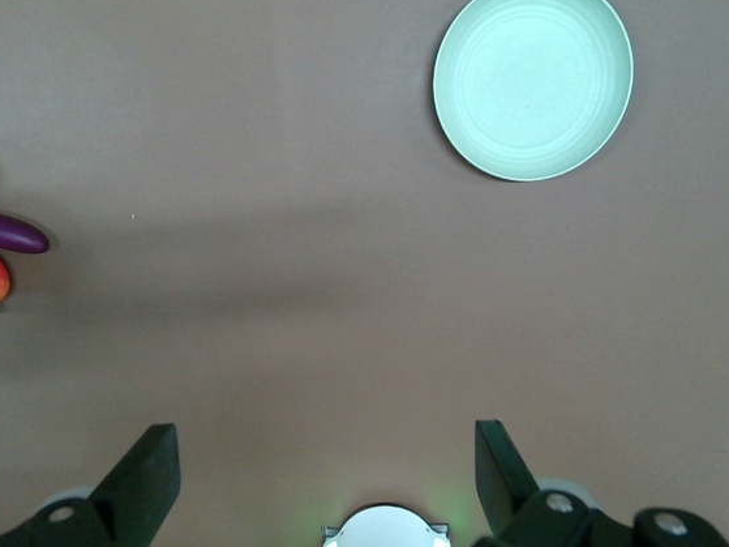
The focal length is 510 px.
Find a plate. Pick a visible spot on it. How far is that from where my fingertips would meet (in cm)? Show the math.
Where the fingertips would meet: pixel (327, 430), depth ≈ 16.4 cm
Plate: pixel (532, 77), depth ≈ 58.1 cm
Ahead = object depth − fingertip depth = 58.1 − 16.4 = 41.7 cm
Right of the fingertips ≈ 21.0 cm
Down from the fingertips ≈ -25.4 cm
Straight-line distance = √(ahead² + right² + down²) = √(41.7² + 21.0² + (-25.4)²) = 53.2 cm
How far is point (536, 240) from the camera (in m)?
0.628
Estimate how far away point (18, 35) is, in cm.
59.6
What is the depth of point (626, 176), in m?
0.606
